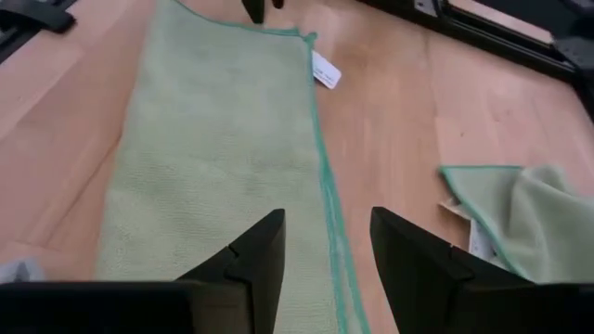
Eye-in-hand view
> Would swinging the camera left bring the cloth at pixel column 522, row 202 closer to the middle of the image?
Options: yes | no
no
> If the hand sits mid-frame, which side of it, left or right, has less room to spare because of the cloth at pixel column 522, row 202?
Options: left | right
right
